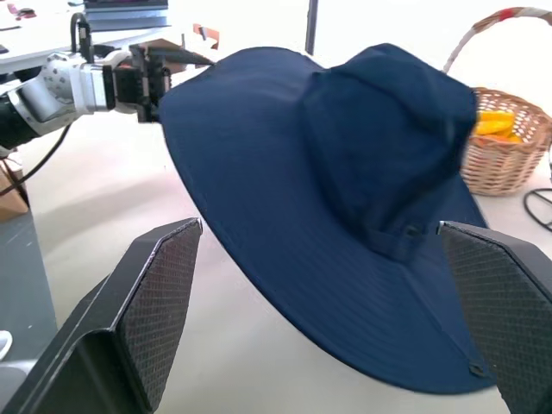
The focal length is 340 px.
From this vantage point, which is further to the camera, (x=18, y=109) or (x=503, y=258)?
(x=18, y=109)

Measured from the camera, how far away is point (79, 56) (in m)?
0.365

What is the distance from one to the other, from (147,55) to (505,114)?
0.540 meters

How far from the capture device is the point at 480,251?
3.23 inches

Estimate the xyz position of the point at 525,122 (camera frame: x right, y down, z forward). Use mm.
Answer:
(401, -132, 537)

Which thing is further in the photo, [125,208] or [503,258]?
[125,208]

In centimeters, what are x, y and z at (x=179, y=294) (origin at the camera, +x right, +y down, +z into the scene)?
(-2.3, 2.2, 8.5)

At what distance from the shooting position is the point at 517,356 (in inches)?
2.71

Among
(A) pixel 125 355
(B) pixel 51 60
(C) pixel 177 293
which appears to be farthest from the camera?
(B) pixel 51 60

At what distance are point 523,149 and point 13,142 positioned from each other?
66.0 centimetres

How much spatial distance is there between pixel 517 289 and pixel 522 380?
18 mm

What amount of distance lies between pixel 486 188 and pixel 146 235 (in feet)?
1.881

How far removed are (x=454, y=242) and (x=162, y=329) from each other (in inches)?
3.13

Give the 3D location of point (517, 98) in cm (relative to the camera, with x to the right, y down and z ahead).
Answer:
(39.7, -17.4, 54.9)

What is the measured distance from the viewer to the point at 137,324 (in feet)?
0.206

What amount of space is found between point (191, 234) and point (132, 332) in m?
0.037

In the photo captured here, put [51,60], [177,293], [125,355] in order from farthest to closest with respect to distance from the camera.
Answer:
[51,60], [177,293], [125,355]

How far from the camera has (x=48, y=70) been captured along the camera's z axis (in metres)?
0.354

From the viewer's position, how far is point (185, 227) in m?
0.093

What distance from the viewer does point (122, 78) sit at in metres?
0.360

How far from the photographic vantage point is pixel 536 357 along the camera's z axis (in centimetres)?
6.5

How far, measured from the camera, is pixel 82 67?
1.149 feet
